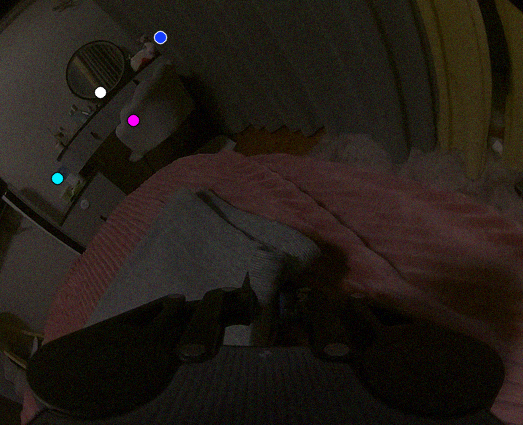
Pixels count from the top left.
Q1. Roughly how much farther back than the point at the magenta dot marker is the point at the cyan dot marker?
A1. 24.2 centimeters

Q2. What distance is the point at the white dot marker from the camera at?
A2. 127.8 centimeters

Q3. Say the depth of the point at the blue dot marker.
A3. 102.5 centimeters

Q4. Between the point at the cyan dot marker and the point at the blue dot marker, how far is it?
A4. 118.4 centimeters

